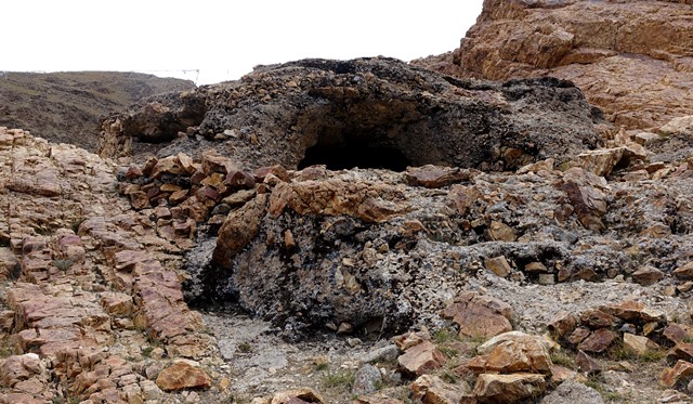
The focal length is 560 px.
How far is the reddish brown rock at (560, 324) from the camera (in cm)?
494.9
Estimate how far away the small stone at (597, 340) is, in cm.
471.9
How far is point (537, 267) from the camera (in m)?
6.18
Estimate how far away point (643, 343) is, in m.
4.57
